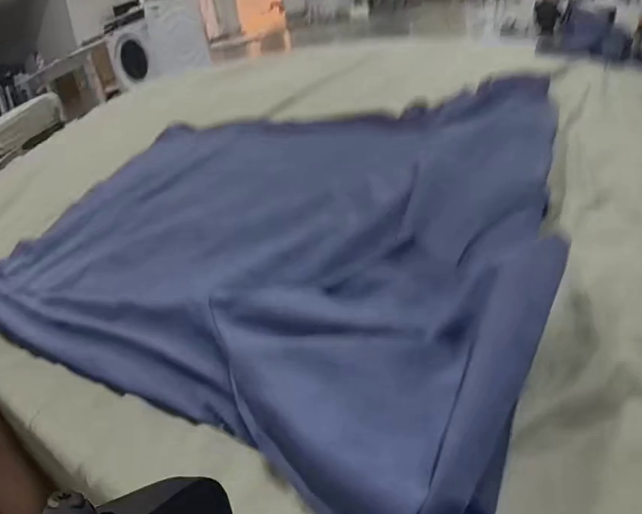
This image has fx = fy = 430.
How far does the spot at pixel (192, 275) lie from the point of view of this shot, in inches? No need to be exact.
13 in

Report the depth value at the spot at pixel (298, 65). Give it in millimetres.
964 mm

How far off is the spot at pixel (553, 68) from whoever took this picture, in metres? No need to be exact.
0.64 m

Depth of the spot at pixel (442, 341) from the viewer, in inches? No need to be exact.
9 in

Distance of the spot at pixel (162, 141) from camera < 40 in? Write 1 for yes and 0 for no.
1

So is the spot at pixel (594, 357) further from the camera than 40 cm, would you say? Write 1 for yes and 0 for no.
0

